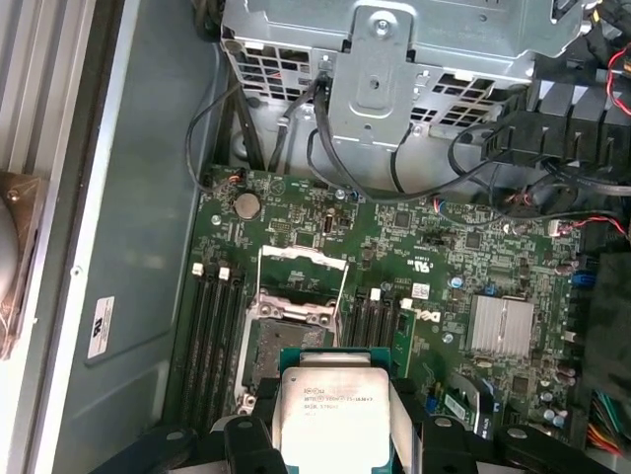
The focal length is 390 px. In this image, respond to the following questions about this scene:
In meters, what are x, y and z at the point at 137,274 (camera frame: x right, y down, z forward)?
(-0.105, 0.019, 0.233)

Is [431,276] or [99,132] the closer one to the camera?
[99,132]

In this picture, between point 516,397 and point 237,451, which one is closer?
point 237,451

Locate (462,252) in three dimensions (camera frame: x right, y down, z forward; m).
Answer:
(0.118, 0.009, 0.309)

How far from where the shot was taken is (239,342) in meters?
0.307

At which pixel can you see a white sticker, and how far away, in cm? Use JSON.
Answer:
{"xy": [101, 328], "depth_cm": 20.1}

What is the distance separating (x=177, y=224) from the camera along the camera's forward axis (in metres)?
0.284

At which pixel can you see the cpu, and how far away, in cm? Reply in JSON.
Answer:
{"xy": [330, 405], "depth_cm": 15.3}

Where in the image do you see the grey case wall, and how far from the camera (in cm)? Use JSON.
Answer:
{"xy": [148, 197], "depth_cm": 23.2}

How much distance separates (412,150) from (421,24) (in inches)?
4.26

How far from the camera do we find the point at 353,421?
6.01 inches

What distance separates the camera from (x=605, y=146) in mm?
238

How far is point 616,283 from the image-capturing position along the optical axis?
26.1 cm

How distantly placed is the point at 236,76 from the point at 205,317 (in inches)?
7.51

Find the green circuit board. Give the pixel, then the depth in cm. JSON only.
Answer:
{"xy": [394, 232], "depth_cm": 31.0}

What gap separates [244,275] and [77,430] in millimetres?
146

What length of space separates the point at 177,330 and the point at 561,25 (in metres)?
0.313

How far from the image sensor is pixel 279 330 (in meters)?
0.303

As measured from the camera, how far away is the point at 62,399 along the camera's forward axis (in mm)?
160

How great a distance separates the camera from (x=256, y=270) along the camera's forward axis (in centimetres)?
31.0

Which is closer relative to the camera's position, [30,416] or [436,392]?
[30,416]
